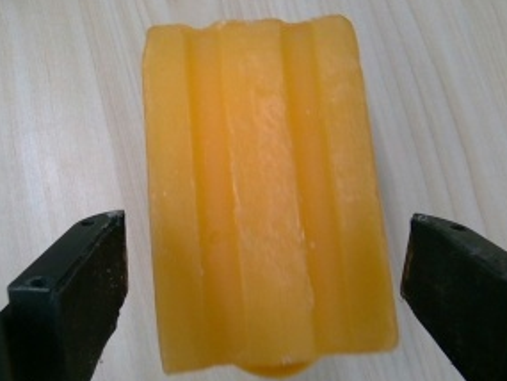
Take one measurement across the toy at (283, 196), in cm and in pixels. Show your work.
Physical span: about 6.8 cm
Endpoints: (150, 205), (378, 191)
Span in the image = sqrt((378 - 150)^2 + (205 - 191)^2) = 228 px
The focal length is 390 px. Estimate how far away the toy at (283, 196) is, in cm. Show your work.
Distance = focal length * physical span / span in the image = 390 * 6.8 / 228 = 11.6 cm
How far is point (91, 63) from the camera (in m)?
0.21
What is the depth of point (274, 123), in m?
0.12
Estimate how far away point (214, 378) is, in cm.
19.0
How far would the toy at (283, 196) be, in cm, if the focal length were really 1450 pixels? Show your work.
Distance = focal length * physical span / span in the image = 1450 * 6.8 / 228 = 43.2 cm
